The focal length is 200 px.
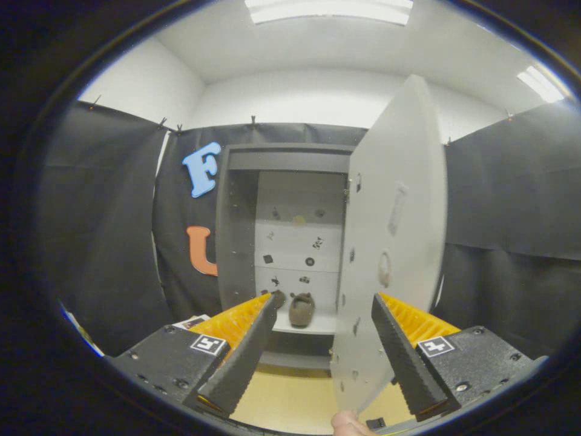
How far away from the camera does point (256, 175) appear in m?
0.830

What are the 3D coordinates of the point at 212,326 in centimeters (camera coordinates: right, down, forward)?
(-4.9, 7.1, 9.4)

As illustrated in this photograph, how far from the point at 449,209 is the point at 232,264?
1157 millimetres

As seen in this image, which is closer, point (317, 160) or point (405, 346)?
point (405, 346)

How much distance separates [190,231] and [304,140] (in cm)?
82.9

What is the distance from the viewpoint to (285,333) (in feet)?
2.548

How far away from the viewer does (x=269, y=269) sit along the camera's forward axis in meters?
0.812

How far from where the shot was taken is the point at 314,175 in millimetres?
833

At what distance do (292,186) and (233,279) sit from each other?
48.7 centimetres

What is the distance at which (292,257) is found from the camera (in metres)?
0.803

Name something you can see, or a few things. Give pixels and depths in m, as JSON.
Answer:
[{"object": "lowest shelf", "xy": [317, 327], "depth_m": 0.555}, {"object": "cabinet", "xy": [287, 242], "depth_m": 0.814}]

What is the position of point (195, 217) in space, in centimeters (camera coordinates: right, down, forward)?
(-53.2, -0.7, 101.3)

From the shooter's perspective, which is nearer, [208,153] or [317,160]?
[317,160]

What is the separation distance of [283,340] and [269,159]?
2.754 feet

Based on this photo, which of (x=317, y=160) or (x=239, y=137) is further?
(x=239, y=137)

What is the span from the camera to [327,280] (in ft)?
2.533

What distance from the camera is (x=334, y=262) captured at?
0.775 m

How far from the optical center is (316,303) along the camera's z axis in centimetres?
76.8
